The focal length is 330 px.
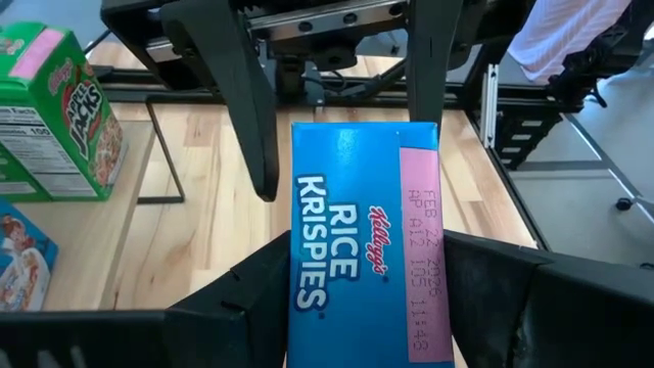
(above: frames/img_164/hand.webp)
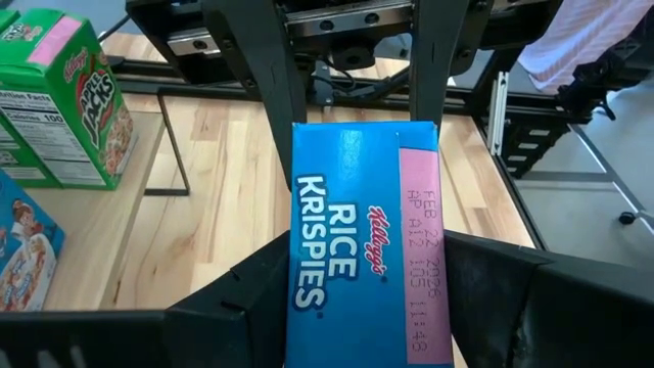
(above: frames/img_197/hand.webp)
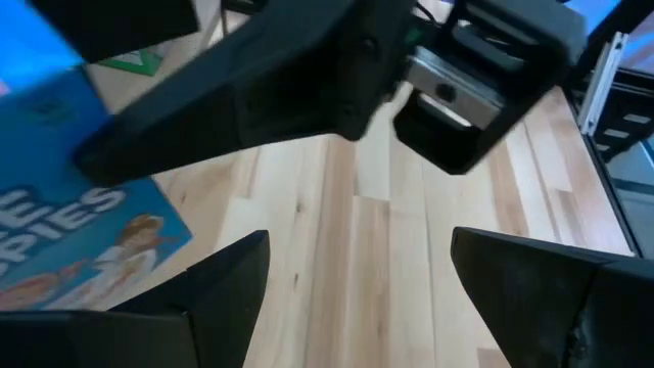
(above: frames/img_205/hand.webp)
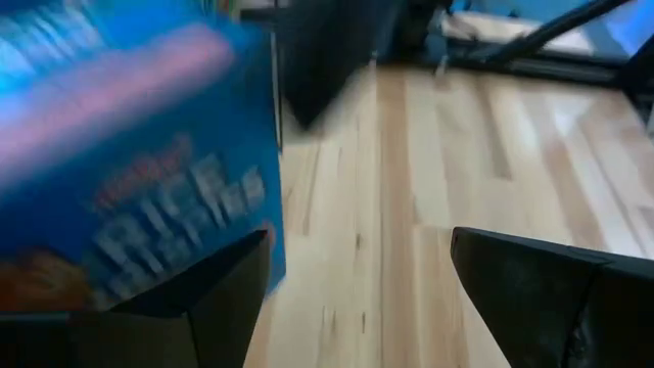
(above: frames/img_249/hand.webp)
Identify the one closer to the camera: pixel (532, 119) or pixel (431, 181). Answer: pixel (431, 181)
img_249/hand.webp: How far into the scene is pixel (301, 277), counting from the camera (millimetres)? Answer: 321
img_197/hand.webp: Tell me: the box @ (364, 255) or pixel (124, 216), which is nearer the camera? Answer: box @ (364, 255)
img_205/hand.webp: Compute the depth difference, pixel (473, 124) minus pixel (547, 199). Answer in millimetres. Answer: -338
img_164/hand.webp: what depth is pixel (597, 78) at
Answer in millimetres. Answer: 671
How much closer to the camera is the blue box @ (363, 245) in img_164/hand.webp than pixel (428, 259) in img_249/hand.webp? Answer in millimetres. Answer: 258
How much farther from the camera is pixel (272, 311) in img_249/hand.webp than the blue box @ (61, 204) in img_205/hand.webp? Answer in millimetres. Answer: 225
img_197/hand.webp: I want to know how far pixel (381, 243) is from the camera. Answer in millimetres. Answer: 89
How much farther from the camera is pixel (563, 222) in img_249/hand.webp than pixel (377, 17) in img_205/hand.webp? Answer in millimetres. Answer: 309
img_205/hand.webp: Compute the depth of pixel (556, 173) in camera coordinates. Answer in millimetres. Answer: 472
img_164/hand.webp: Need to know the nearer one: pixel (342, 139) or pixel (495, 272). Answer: pixel (495, 272)
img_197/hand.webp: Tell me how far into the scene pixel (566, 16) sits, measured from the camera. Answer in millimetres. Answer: 2255
